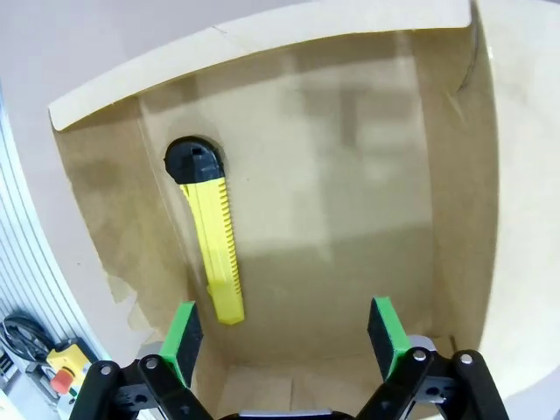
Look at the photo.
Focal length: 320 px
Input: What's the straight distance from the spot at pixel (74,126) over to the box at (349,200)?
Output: Around 16.4 cm.
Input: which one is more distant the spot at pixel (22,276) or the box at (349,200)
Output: The spot at pixel (22,276).
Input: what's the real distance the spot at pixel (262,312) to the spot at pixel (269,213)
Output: Around 8.2 cm.
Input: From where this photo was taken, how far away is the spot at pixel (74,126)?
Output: Around 12.4 cm.
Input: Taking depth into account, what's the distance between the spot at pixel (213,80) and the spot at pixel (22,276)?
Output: Around 54.6 cm.
